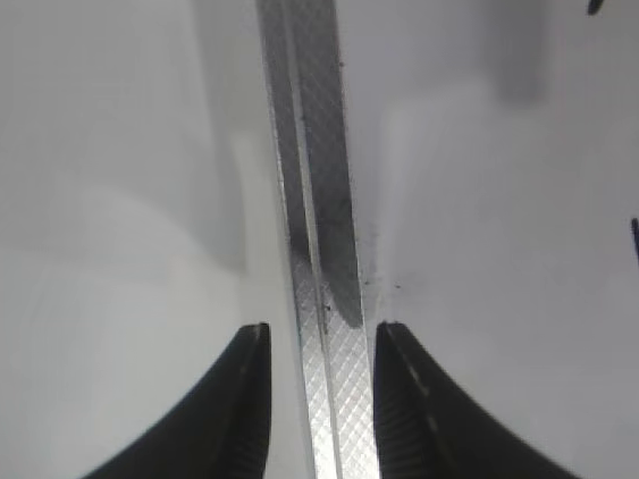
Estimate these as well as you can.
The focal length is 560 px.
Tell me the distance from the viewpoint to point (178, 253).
Approximately 5.6 in.
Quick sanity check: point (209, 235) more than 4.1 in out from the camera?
Yes.
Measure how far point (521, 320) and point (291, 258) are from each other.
Approximately 2.5 in.
